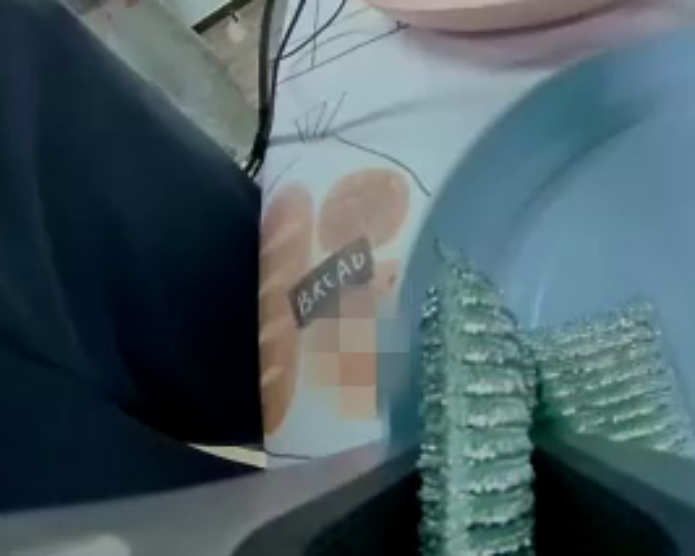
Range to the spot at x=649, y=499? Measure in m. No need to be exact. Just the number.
0.05
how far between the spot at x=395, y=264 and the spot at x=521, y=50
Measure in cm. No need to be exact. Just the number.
14
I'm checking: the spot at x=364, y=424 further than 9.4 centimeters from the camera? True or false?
true
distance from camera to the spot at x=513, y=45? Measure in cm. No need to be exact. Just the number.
18
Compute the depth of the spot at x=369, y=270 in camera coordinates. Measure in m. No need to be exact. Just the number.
0.18
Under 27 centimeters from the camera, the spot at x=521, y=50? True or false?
true
